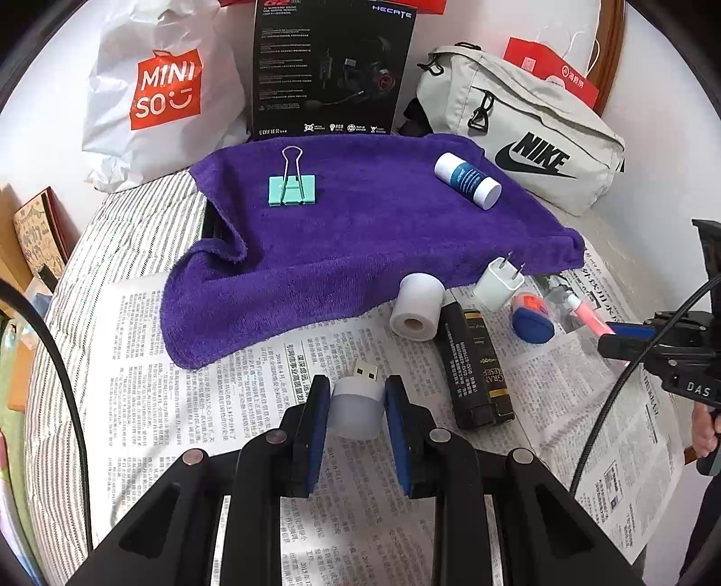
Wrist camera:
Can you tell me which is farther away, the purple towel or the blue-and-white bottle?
the blue-and-white bottle
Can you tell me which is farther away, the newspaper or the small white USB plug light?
the newspaper
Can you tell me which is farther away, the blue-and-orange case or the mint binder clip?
the mint binder clip
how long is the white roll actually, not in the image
around 4.1 centimeters
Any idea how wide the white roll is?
around 2.7 centimeters
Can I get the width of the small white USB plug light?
around 2.1 centimeters
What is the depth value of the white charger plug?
around 17.5 centimeters
